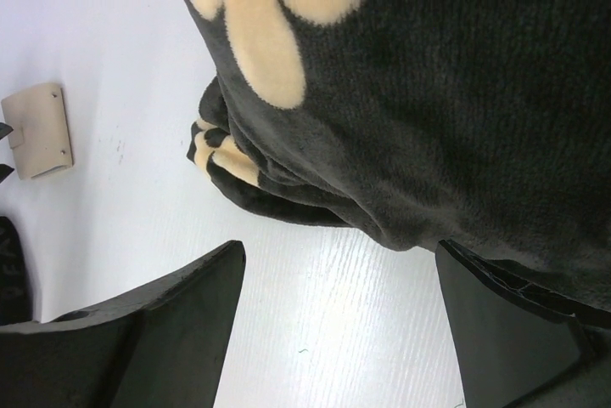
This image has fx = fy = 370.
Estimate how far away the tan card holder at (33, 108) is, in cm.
44.9
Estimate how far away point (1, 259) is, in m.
0.447
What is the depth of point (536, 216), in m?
0.125
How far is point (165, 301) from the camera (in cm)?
8.4
